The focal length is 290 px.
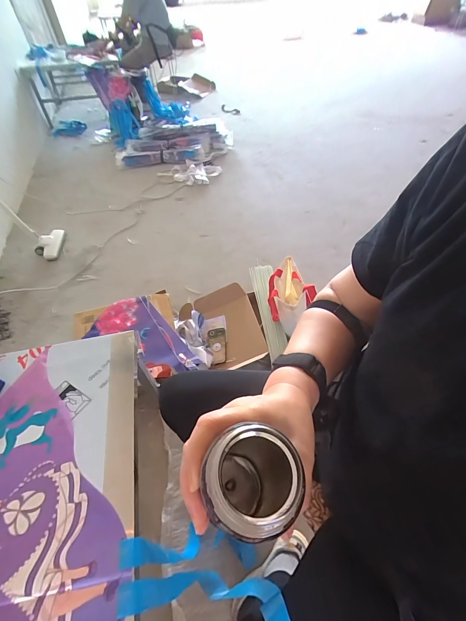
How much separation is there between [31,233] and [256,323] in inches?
49.52

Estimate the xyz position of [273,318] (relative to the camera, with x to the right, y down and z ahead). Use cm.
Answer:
(15.9, 3.0, 114.6)

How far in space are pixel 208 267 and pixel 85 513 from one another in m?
1.193

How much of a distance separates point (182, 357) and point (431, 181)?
3.087ft

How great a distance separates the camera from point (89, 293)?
141.1 cm

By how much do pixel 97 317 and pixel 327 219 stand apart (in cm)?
144.9

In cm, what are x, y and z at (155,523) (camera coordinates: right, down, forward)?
(-23.1, 63.7, 87.5)

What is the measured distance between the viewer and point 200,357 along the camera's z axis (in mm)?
1119

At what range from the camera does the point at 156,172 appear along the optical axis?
1998 millimetres

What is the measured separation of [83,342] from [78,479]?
12.14 inches

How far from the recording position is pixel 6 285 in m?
1.401

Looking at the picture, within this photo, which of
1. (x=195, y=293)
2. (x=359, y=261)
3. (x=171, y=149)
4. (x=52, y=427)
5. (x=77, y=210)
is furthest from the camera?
(x=171, y=149)

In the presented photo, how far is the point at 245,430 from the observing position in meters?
0.182

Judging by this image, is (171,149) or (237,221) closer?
(237,221)

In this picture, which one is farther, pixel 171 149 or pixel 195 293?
pixel 171 149

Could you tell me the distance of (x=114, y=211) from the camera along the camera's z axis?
1739 mm

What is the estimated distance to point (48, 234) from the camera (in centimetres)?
159.9

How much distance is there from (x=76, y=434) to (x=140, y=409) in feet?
1.554

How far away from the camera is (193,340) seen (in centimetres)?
120.3

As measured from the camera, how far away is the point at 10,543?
0.501m

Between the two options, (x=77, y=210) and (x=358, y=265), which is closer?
(x=358, y=265)

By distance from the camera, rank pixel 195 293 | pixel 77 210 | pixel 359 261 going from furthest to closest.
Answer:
pixel 77 210 → pixel 195 293 → pixel 359 261

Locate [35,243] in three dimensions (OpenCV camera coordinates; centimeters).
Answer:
(-104.2, -35.1, 154.5)
